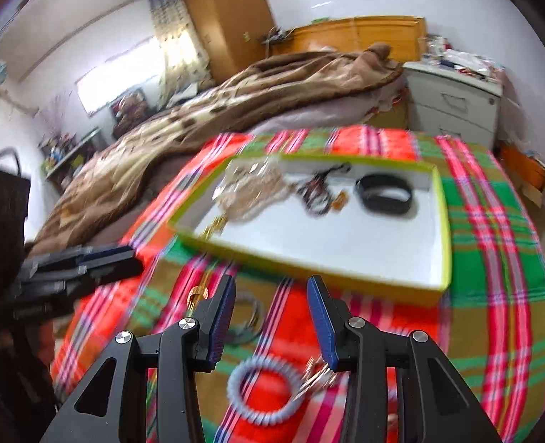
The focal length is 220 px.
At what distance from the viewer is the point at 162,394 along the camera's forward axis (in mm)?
40

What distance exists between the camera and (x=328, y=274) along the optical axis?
5.76 inches

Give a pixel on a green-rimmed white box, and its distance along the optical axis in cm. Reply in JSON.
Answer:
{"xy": [444, 215], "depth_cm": 14.4}

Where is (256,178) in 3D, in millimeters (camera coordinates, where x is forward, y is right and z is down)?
(247, -18, -49)

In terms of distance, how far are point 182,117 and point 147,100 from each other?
5.017 feet

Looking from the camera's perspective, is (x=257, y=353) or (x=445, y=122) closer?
(x=257, y=353)

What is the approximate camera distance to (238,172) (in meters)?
0.268

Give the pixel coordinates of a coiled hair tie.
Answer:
(266, 393)

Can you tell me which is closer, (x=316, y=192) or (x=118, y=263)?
(x=118, y=263)

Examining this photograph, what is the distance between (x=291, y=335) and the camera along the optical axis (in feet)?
0.487

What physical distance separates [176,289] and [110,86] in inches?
109.29

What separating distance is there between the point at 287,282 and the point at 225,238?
9.1cm

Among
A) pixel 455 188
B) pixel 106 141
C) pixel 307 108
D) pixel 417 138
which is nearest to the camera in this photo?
pixel 455 188

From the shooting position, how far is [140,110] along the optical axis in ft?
5.619

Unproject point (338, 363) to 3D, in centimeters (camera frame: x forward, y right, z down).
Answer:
(6.2, 2.3, 4.9)

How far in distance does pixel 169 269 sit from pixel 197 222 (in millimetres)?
72

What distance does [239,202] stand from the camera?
0.815 ft

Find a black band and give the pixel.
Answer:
(384, 195)

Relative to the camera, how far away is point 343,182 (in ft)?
0.822

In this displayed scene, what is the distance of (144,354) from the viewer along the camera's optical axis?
0.193 ft

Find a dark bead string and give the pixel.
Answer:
(318,197)

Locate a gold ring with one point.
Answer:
(197,293)
